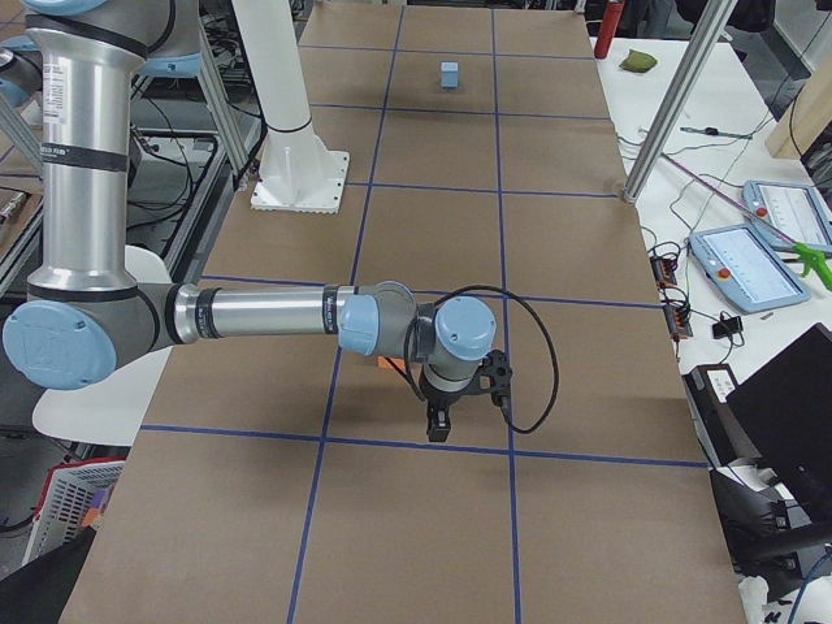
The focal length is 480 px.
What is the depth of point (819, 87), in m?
1.52
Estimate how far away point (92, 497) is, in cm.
167.5
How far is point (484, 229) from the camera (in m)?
1.37
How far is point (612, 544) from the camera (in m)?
0.91
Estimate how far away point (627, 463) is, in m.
0.99
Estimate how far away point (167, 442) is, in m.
1.01
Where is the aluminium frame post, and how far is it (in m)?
(681, 102), 1.146 m
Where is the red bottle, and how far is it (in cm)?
(610, 21), 196.7 cm
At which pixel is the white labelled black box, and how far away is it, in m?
(709, 389), 1.132 m
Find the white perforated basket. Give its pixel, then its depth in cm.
(70, 488), 164.2 cm
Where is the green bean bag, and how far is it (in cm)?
(637, 61), 203.6 cm
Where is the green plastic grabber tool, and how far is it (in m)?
(810, 256), 1.329 m
